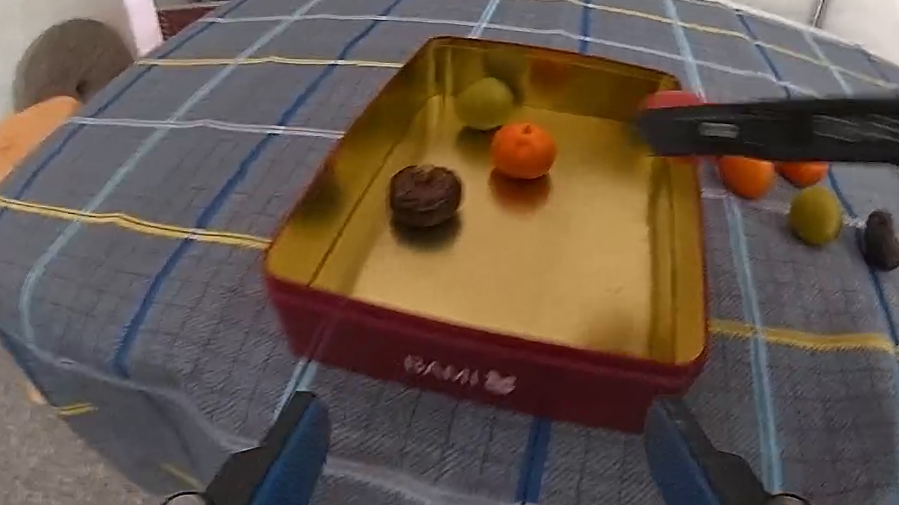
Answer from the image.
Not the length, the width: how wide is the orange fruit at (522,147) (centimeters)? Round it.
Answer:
Best guess: 4 centimeters.
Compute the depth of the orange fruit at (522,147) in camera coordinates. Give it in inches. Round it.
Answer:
12 inches or so.
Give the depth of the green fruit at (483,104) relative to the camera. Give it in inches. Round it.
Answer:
The camera is 13 inches from the green fruit at (483,104).
